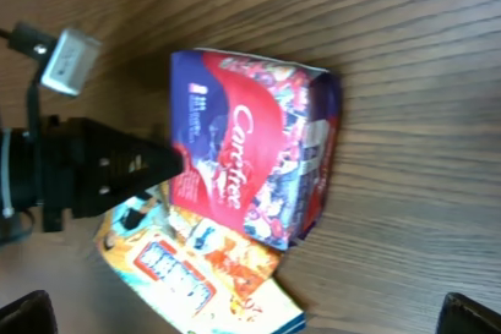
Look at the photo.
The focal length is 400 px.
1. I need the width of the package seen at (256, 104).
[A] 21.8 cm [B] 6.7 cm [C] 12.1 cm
C
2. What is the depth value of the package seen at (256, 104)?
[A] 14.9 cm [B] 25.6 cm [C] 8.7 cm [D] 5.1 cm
B
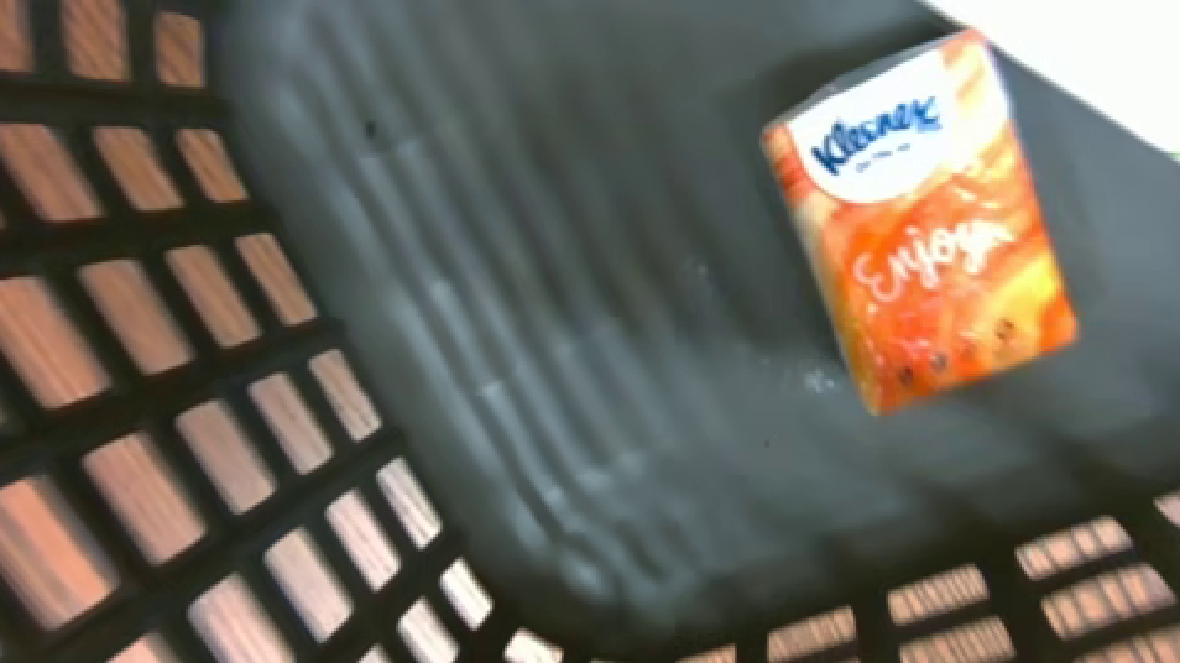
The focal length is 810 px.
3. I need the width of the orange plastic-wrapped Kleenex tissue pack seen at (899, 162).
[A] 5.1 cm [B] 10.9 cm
A
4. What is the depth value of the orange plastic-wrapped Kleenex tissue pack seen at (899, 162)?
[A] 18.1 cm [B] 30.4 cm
A
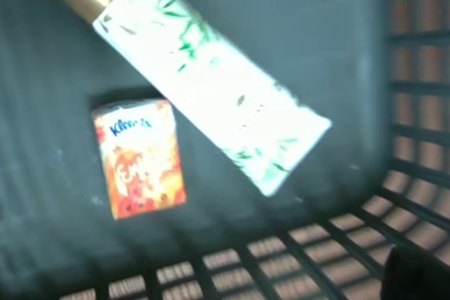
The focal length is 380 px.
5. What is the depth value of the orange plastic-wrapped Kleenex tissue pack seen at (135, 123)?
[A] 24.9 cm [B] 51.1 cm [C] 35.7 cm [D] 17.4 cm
A
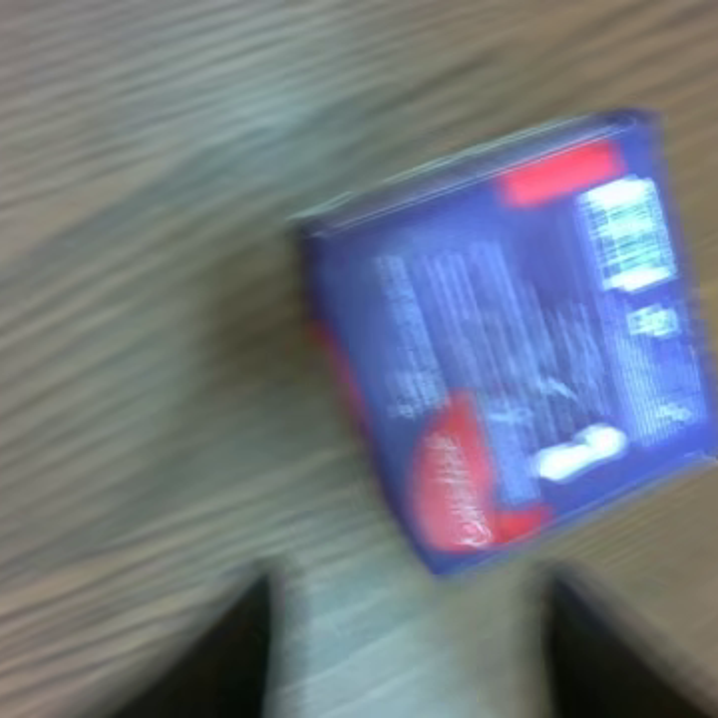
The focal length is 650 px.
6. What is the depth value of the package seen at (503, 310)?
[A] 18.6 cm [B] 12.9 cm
A
